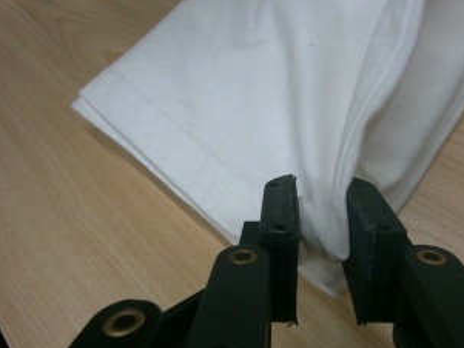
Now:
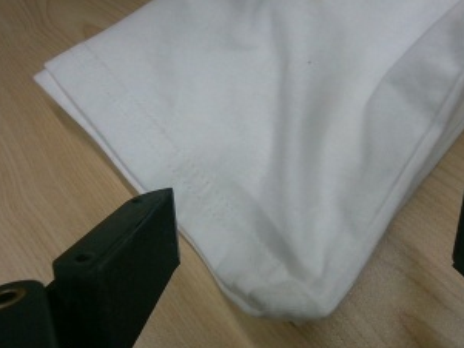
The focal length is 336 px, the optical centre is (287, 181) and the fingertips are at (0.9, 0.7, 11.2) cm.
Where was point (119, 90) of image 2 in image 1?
[145, 103]
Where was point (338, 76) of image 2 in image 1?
[341, 53]
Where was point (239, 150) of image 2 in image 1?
[259, 137]
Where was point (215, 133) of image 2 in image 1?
[234, 126]
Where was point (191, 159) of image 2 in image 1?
[216, 153]
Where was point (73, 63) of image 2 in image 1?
[102, 87]
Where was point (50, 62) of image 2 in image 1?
[82, 90]
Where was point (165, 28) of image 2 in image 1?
[178, 41]
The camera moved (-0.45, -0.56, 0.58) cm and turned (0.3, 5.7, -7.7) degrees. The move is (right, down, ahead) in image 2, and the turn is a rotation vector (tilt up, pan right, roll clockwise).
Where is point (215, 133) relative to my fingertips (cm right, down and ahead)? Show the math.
Same point in image 1: (234, 126)
Lens distortion: small, but the shift is too small to rely on once the turn is undone
Depth ~ 15.3 cm
Right of the camera = (x - centre x) * depth / focal length = (215 - 287) * 15.3 / 336 = -3.3 cm
Down from the camera = (y - centre y) * depth / focal length = (133 - 181) * 15.3 / 336 = -2.2 cm
From the fingertips = (right, down, depth) - fingertips = (-3.3, -2.2, 15.3) - (0.9, 0.7, 11.2) = (-4.2, -2.9, 4.1) cm
Would closing now pinch that exact spot? no
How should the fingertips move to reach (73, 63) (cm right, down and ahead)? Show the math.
Same point in image 1: (102, 87)
Lens distortion: small
Without the rotation = (102, 87) rotated by (-0.3, -5.7, 7.7) degrees = (72, 56)
Disparity in y = 56 - 63 = -7 px, too small to triangulate
Depth ~ 17.0 cm
Right of the camera ~ -11.0 cm
Down from the camera ~ -6.0 cm
From the fingertips = (right, down, depth) - fingertips = (-11.0, -6.0, 17.0) - (0.9, 0.7, 11.2) = (-11.9, -6.7, 5.8) cm
Would closing now pinch that exact spot? no
